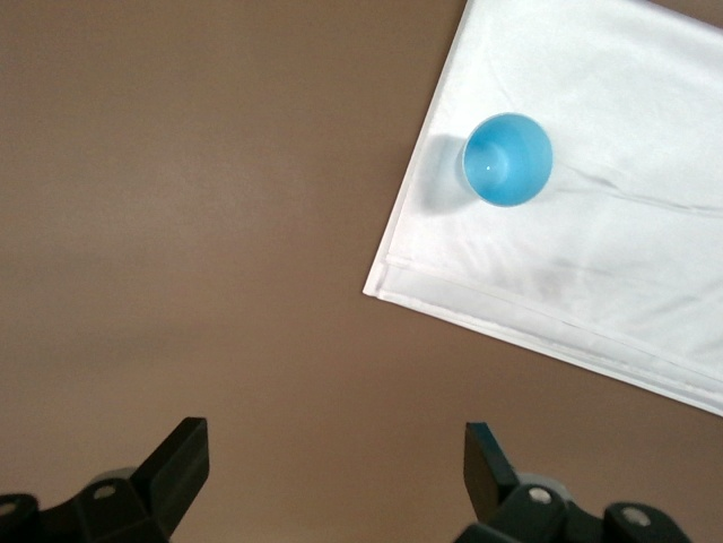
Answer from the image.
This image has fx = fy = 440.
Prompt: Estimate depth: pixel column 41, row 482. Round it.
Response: 50 centimeters

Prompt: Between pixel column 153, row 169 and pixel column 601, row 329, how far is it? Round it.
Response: 50 centimeters

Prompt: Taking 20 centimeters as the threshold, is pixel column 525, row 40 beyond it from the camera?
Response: yes

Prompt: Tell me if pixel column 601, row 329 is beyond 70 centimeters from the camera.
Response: no

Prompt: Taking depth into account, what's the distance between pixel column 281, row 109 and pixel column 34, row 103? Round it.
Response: 25 centimeters

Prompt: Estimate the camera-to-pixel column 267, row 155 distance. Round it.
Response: 44 centimeters

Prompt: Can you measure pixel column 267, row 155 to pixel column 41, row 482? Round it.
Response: 46 centimeters

